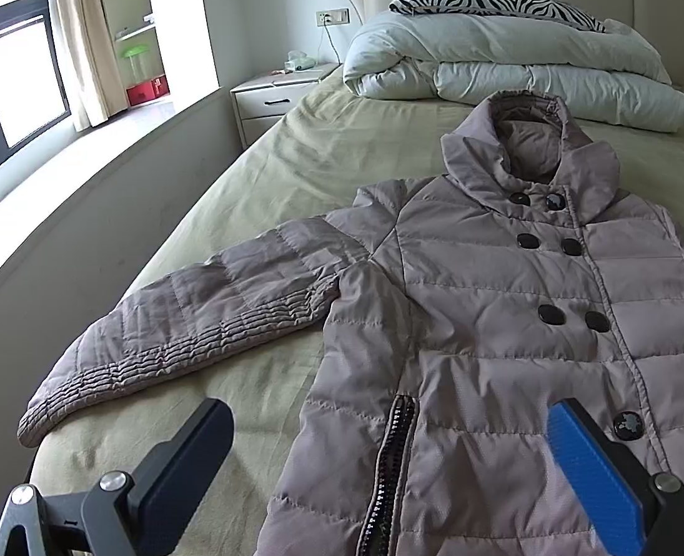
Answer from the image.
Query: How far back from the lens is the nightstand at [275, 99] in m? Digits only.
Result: 1.616
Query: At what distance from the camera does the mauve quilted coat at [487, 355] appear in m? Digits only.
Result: 0.281
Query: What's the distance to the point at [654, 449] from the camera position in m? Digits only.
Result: 0.186
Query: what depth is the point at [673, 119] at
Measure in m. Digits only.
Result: 0.646
